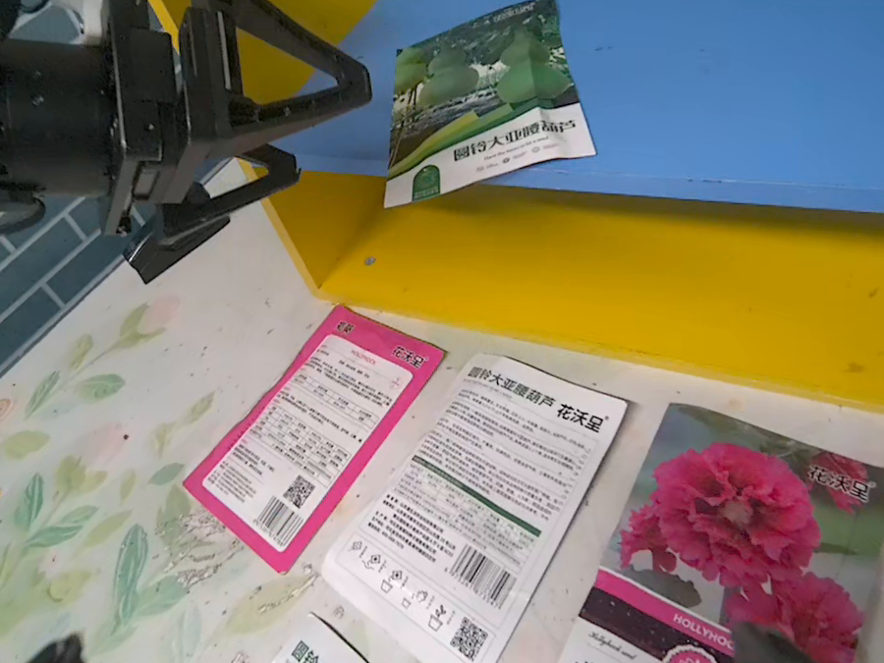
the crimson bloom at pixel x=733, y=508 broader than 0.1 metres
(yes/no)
No.

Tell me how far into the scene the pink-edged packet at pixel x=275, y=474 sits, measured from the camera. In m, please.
0.453 metres from the camera.

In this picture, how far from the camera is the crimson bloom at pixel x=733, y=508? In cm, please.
The camera is 34.5 centimetres from the crimson bloom at pixel x=733, y=508.

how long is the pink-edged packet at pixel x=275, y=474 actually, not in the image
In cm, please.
17.2 centimetres or so.

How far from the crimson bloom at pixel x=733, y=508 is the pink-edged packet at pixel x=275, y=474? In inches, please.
It's about 11.0 inches.

